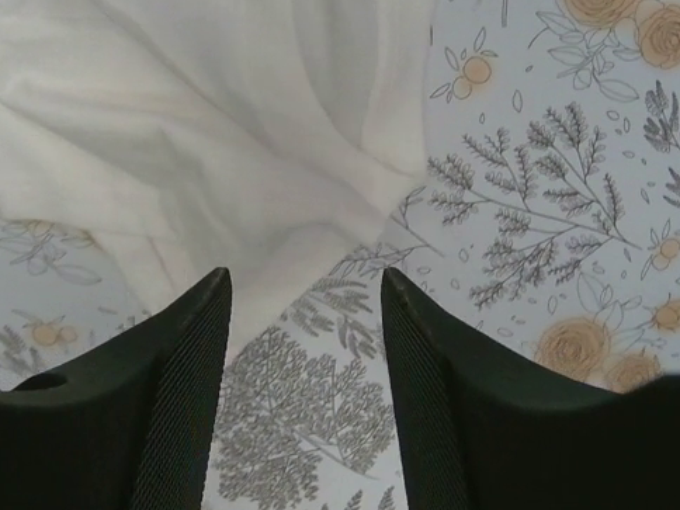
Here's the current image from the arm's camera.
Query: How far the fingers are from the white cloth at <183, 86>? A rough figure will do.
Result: 12 centimetres from the fingertips.
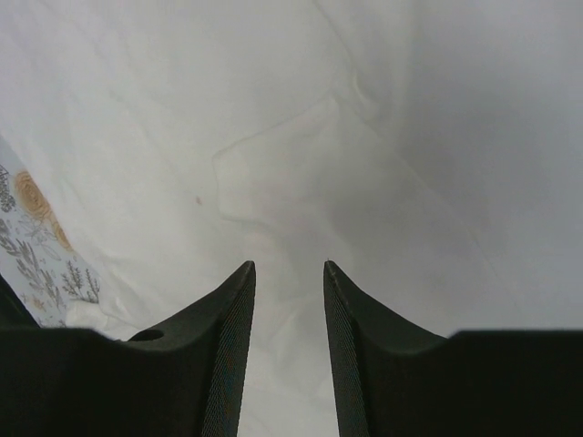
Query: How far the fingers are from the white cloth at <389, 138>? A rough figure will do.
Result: 8 centimetres from the fingertips.
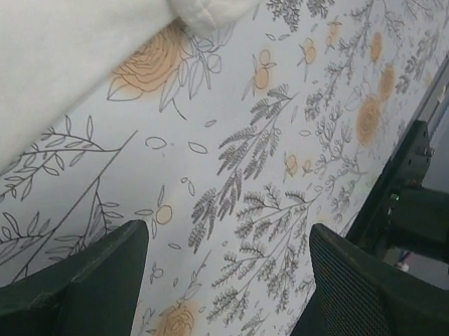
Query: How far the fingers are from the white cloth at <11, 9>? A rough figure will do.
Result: 10 centimetres from the fingertips.
